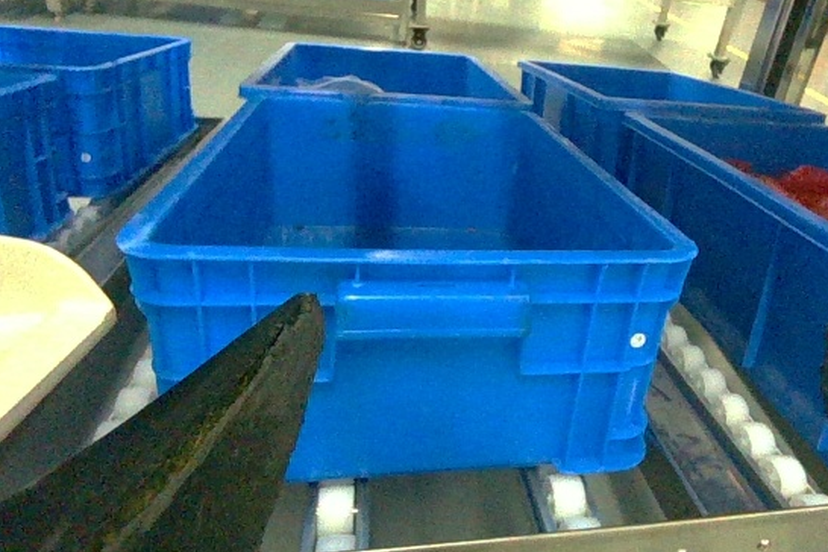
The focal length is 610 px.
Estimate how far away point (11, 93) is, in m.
0.584
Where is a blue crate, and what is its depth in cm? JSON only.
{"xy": [489, 275], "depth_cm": 33.2}
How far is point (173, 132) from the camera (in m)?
0.992
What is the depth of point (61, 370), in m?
0.284
